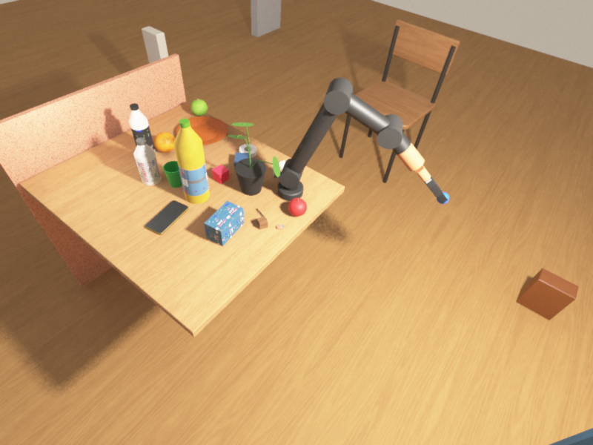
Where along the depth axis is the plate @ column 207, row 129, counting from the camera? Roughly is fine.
1.6 metres
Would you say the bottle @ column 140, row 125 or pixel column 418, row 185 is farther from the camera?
Pixel column 418, row 185
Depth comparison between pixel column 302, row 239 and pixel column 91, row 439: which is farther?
Pixel column 302, row 239
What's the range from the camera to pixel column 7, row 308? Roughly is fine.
1.7 metres
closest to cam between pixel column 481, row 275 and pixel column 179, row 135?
Pixel column 179, row 135
